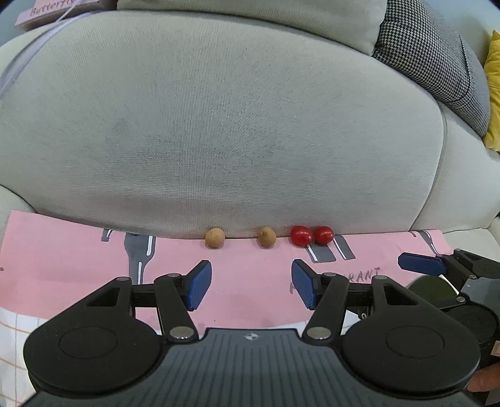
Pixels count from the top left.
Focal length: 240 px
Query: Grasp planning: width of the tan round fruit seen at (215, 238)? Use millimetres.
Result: 28 mm
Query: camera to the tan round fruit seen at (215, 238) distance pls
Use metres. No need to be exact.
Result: 0.31 m
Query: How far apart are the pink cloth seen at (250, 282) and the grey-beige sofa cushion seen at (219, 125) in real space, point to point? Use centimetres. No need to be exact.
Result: 19 cm
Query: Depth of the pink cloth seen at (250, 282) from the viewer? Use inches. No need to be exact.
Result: 11 in
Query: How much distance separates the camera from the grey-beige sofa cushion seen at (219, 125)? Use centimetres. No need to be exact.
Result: 25 cm
